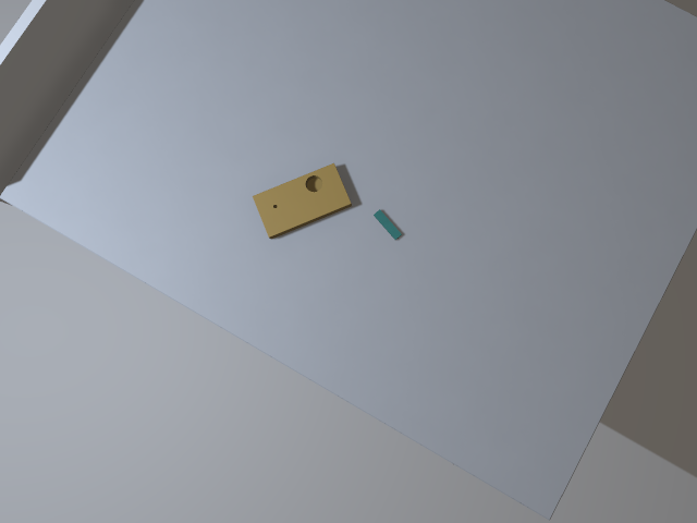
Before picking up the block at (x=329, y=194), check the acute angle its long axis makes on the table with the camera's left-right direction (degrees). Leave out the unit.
22
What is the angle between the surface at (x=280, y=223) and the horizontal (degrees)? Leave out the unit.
0
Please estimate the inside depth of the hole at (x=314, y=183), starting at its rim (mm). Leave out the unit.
17
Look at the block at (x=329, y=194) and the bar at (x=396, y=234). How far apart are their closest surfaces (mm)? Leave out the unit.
43
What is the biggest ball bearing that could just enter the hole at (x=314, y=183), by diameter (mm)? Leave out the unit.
31
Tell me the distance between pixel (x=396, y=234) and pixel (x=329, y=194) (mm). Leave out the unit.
141
